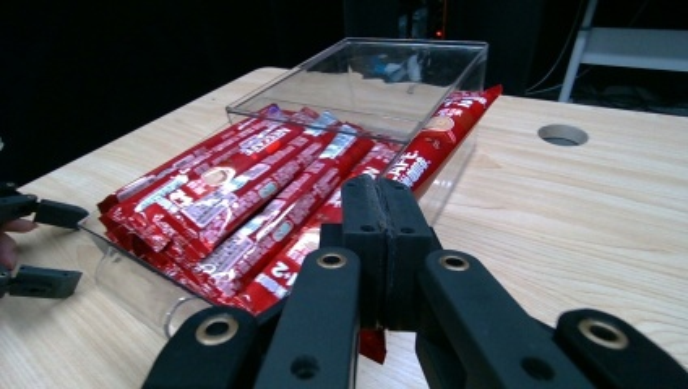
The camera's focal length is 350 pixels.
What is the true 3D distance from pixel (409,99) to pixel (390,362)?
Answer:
about 271 millimetres
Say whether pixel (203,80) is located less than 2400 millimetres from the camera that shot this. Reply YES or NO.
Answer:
YES
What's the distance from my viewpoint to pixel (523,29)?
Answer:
about 1338 millimetres
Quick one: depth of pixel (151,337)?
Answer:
about 253 millimetres
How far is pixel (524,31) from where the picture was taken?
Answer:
about 1337 millimetres
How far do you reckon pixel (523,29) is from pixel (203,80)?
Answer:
about 1195 millimetres
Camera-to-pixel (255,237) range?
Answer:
about 176 millimetres
